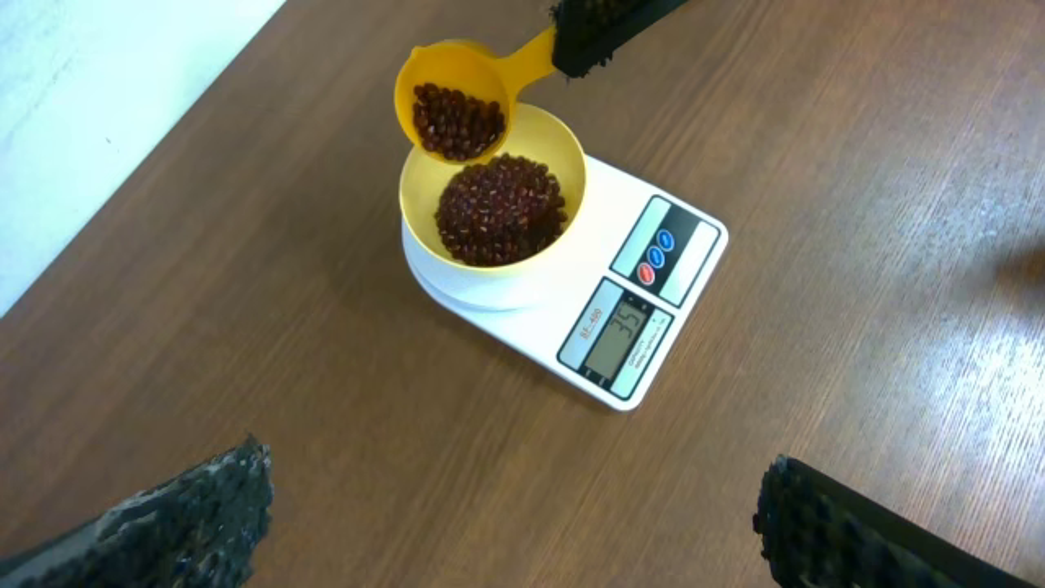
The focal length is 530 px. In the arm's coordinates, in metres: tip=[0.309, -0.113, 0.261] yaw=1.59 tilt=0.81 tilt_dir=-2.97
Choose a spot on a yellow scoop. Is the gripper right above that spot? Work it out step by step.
Yellow scoop: at (451, 64)
Where the gripper would land: (584, 485)
Error right in the picture ≈ -0.055 m
Error up in the picture ≈ 0.203 m
Picture right, in the arm's axes = (cos(yaw), sin(yaw)) = (cos(1.59), sin(1.59)) = (-0.019, 1.000)
Picture up, in the arm's axes = (-sin(yaw), cos(yaw)) = (-1.000, -0.019)
Move = error right × picture right + error up × picture up = -0.055 × (-0.019, 1.000) + 0.203 × (-1.000, -0.019) = (-0.202, -0.059) m
Target = tip + move = (0.309, -0.113) + (-0.202, -0.059) = (0.107, -0.172) m
Length of the move = √((-0.202)² + (-0.059)²) = 0.210 m
Lined up (within 0.02 m)? 0.210 ≥ 0.02, so no
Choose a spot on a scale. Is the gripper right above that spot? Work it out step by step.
Scale: at (590, 316)
Where the gripper would land: (584, 485)
Error right in the picture ≈ 0.007 m
Error up in the picture ≈ 0.109 m
Picture right, in the arm's axes = (cos(yaw), sin(yaw)) = (cos(1.59), sin(1.59)) = (-0.019, 1.000)
Picture up, in the arm's axes = (-sin(yaw), cos(yaw)) = (-1.000, -0.019)
Move = error right × picture right + error up × picture up = 0.007 × (-0.019, 1.000) + 0.109 × (-1.000, -0.019) = (-0.109, 0.005) m
Target = tip + move = (0.309, -0.113) + (-0.109, 0.005) = (0.200, -0.108) m
Length of the move = √((-0.109)² + 0.005²) = 0.109 m
Lined up (within 0.02 m)? 0.109 ≥ 0.02, so no
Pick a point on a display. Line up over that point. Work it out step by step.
Display: at (622, 329)
Where the gripper would land: (584, 485)
Error right in the picture ≈ 0.029 m
Error up in the picture ≈ 0.100 m
Picture right, in the arm's axes = (cos(yaw), sin(yaw)) = (cos(1.59), sin(1.59)) = (-0.019, 1.000)
Picture up, in the arm's axes = (-sin(yaw), cos(yaw)) = (-1.000, -0.019)
Move = error right × picture right + error up × picture up = 0.029 × (-0.019, 1.000) + 0.100 × (-1.000, -0.019) = (-0.101, 0.027) m
Target = tip + move = (0.309, -0.113) + (-0.101, 0.027) = (0.208, -0.086) m
Length of the move = √((-0.101)² + 0.027²) = 0.105 m
Already lined up (within 0.02 m)? 0.105 ≥ 0.02, so no
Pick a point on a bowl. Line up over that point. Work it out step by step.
Bowl: at (542, 139)
Where the gripper would land: (584, 485)
Error right in the picture ≈ -0.019 m
Error up in the picture ≈ 0.218 m
Picture right, in the arm's axes = (cos(yaw), sin(yaw)) = (cos(1.59), sin(1.59)) = (-0.019, 1.000)
Picture up, in the arm's axes = (-sin(yaw), cos(yaw)) = (-1.000, -0.019)
Move = error right × picture right + error up × picture up = -0.019 × (-0.019, 1.000) + 0.218 × (-1.000, -0.019) = (-0.218, -0.023) m
Target = tip + move = (0.309, -0.113) + (-0.218, -0.023) = (0.091, -0.136) m
Length of the move = √((-0.218)² + (-0.023)²) = 0.219 m
Already lined up (within 0.02 m)? 0.219 ≥ 0.02, so no
